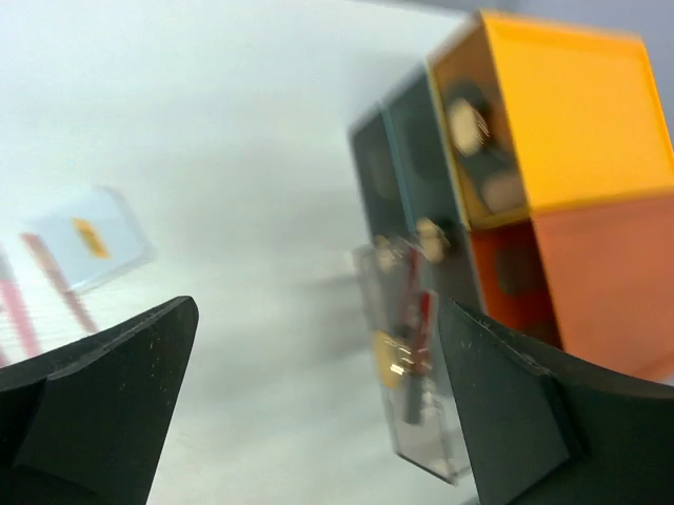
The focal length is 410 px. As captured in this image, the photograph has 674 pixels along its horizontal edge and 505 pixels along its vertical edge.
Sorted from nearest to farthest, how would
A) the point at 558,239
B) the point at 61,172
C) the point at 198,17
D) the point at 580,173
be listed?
the point at 558,239 → the point at 580,173 → the point at 61,172 → the point at 198,17

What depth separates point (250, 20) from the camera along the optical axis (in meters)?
0.50

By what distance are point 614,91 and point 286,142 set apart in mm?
341

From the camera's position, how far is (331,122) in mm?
523

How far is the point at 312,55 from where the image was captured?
0.53 meters

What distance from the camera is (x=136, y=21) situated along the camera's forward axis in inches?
17.13

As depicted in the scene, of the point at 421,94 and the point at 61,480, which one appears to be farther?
the point at 421,94

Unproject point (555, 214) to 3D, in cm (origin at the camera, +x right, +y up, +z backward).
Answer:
(17.7, 3.6, -32.5)

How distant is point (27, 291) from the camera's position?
357mm

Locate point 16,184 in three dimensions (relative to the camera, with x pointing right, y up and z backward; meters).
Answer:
(-0.284, 0.067, -0.365)

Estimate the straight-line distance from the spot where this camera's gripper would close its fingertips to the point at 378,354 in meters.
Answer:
0.15

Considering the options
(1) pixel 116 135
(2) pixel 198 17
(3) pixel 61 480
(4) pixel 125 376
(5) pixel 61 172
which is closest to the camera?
(3) pixel 61 480

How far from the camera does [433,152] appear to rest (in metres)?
0.40

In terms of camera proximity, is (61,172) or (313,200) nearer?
(61,172)

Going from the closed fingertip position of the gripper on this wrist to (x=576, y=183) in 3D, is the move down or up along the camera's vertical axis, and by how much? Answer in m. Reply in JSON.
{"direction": "up", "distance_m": 0.081}

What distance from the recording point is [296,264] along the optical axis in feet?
1.55

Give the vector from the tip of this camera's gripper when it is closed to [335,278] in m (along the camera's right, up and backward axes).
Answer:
(0.008, -0.006, -0.341)

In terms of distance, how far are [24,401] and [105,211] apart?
14.31 inches

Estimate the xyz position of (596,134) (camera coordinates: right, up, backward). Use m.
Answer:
(0.238, 0.113, -0.368)

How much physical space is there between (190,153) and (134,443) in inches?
15.13

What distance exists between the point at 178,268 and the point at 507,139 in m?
0.33

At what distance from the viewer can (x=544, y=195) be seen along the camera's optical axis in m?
0.32

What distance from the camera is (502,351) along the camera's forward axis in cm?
9.4

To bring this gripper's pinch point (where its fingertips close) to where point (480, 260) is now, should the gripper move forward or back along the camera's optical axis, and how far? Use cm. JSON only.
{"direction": "forward", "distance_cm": 22.2}

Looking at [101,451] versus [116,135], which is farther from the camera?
[116,135]

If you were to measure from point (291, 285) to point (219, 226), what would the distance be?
0.10 metres

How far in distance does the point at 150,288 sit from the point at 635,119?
504 millimetres
